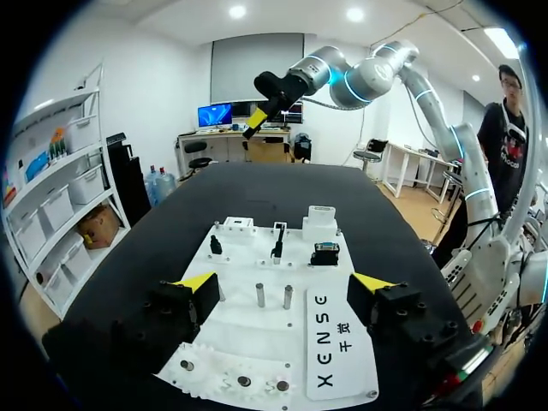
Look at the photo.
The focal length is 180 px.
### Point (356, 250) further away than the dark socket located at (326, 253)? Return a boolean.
True

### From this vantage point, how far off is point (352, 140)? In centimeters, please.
263.8 cm

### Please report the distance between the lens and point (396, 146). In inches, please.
83.7 in

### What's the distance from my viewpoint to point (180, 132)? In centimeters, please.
221.2 cm

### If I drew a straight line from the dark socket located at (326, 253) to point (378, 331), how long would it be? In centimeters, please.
17.8 cm

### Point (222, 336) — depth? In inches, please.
6.1 in

